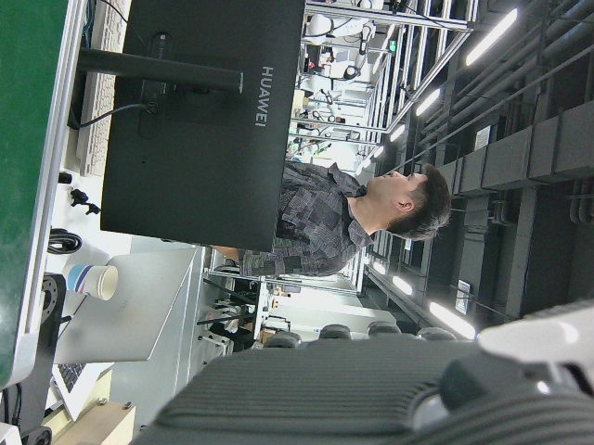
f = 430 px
[INFO] 3D dist the surface at (277, 30) to the surface at (87, 199): 47.2 cm
[INFO] camera proximity the surface at (205, 57) vs the surface at (83, 308): The surface at (205, 57)
[INFO] depth offset the surface at (83, 286) relative to the surface at (55, 171): 50.5 cm
[INFO] depth of the surface at (444, 209): 108.0 cm
